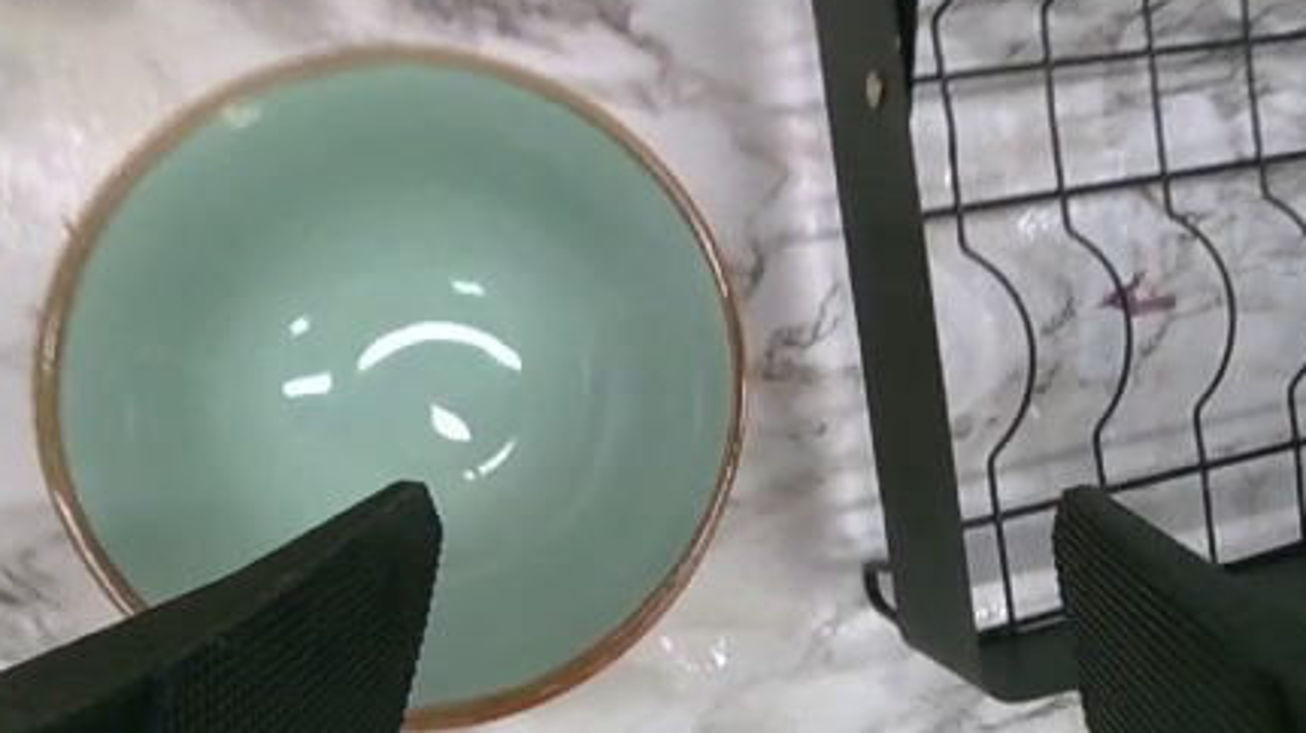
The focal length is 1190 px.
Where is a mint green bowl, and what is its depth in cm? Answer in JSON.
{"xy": [395, 377], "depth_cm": 23.2}
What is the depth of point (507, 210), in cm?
22.4
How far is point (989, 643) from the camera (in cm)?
33.5
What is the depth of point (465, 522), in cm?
22.7
